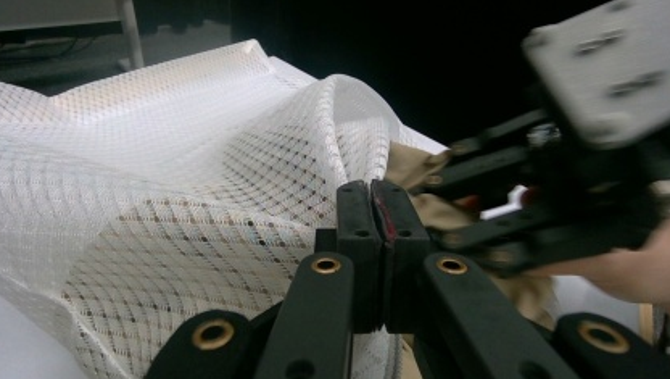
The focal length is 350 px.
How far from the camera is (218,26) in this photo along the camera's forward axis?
2027 mm

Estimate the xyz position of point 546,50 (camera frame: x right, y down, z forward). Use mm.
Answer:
(86, -57, 142)

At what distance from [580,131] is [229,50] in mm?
417

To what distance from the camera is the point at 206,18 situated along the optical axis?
200.8cm

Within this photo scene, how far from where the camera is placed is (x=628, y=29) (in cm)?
12.7

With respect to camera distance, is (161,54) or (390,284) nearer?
(390,284)

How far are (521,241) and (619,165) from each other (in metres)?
0.047

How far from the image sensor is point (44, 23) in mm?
1216

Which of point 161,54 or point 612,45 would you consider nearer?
point 612,45

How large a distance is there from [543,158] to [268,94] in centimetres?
32.4

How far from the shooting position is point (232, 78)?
42.2 cm

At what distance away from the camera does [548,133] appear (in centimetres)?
17.3

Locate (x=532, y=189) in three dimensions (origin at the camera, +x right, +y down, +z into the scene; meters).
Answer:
(0.101, 0.000, 0.178)

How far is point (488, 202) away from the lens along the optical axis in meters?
0.195

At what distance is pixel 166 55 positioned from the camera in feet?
5.459

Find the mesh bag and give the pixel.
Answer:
(153, 197)

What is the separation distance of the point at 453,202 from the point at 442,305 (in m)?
0.139

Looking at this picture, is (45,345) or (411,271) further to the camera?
(45,345)
